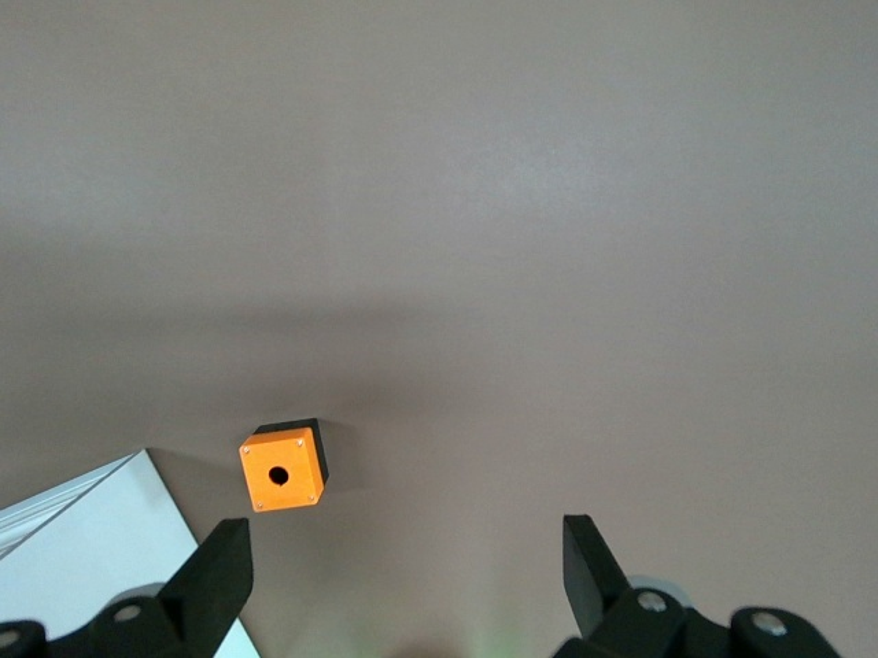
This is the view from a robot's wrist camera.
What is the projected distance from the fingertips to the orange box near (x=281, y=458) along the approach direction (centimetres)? 39.8 cm.
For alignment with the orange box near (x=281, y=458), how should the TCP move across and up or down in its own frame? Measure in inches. 6.2 in to the left and 4.9 in down.
